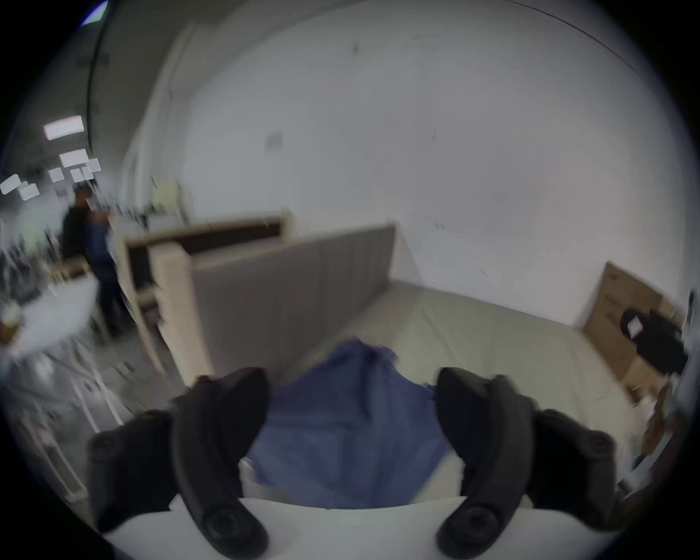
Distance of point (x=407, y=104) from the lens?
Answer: 922 mm
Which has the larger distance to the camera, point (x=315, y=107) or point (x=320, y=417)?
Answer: point (x=315, y=107)
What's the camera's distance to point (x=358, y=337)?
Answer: 660 mm
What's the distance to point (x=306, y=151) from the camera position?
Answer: 1293 mm
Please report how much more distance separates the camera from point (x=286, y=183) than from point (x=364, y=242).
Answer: 667 mm
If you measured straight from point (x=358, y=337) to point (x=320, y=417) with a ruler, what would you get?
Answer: 317 mm
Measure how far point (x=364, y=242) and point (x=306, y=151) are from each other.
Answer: 1013 mm
